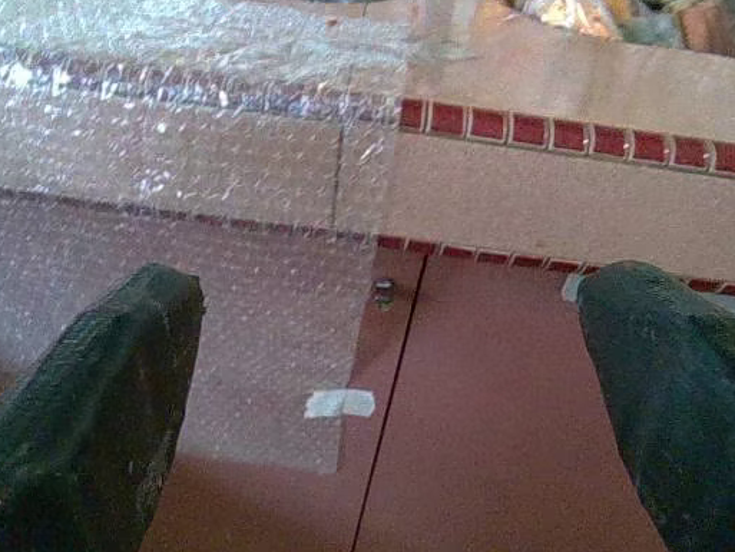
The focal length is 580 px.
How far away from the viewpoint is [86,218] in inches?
12.52

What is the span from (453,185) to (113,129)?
171mm

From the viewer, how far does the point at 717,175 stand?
27.6 cm

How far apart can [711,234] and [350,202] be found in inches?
7.27

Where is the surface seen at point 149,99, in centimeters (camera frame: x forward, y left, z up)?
(26.8, 10.5, 8.5)

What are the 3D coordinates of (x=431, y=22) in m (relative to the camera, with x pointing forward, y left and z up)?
(0.385, -0.044, 0.173)

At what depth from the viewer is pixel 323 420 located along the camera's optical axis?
0.519m

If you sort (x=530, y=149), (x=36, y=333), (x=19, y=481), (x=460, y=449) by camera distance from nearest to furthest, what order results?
1. (x=19, y=481)
2. (x=530, y=149)
3. (x=36, y=333)
4. (x=460, y=449)

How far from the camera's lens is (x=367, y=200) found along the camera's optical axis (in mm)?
295

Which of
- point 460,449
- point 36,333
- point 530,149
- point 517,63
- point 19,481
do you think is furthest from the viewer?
point 460,449

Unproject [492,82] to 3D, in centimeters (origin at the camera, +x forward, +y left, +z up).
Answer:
(30.7, -6.7, 10.4)

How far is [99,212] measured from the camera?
313 mm

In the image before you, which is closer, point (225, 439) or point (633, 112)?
point (633, 112)

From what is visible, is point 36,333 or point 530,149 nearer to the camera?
point 530,149

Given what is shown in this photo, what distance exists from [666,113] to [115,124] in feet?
0.929

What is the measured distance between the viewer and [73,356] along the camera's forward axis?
0.217 ft

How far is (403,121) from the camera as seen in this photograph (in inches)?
10.71

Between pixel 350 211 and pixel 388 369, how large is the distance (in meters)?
0.210

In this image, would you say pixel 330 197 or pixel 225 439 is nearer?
pixel 330 197

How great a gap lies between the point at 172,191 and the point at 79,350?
0.808 ft

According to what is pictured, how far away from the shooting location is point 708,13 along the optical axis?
48.7cm

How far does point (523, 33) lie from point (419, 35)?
8.5 centimetres

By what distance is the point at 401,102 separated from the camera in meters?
0.268
